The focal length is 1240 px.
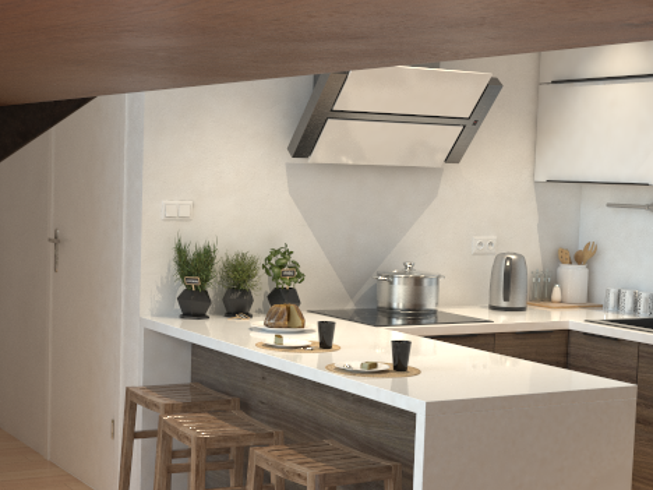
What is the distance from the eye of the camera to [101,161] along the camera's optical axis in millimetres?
5440

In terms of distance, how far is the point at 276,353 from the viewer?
4.20 m

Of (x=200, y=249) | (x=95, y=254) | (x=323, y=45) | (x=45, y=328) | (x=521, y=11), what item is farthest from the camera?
(x=45, y=328)

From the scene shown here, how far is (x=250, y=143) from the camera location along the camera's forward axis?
5.31 metres

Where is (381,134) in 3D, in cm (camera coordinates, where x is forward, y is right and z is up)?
(545, 24, 48)

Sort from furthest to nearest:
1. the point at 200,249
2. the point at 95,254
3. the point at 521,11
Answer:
the point at 95,254 → the point at 200,249 → the point at 521,11

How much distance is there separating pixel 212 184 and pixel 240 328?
0.73 metres

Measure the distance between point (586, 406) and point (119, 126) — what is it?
246 centimetres

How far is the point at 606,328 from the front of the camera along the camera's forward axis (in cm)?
535

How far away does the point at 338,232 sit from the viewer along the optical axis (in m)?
5.58

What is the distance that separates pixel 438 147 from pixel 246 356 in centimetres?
178

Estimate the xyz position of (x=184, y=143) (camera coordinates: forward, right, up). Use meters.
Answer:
(5.14, -0.59, 0.42)

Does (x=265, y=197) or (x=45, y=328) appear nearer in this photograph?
(x=265, y=197)

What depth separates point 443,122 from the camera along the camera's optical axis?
18.2 feet

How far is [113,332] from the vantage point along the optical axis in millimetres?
5329

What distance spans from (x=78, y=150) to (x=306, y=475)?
8.49ft

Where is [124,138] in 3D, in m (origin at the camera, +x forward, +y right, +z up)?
(5.19, -0.85, 0.45)

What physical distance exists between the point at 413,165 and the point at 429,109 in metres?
0.33

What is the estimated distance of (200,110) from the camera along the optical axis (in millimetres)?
5173

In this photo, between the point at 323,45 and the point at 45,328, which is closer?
the point at 323,45

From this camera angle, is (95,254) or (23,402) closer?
(95,254)

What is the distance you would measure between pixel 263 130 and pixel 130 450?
4.86 feet

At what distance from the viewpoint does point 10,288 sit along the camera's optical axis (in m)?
6.57
